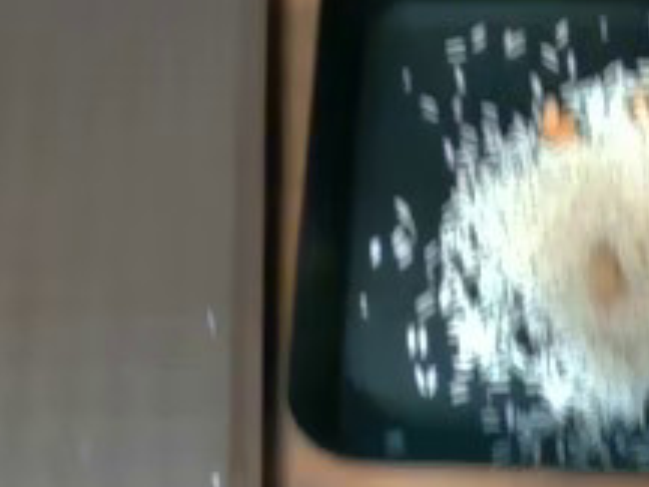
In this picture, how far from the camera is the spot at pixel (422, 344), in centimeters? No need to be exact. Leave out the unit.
33
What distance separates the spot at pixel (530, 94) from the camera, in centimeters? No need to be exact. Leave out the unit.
35
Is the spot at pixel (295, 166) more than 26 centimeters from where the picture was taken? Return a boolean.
True
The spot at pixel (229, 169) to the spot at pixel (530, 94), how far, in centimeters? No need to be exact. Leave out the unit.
11
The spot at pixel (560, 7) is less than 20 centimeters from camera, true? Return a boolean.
False
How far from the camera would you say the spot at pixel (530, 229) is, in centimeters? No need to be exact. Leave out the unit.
33
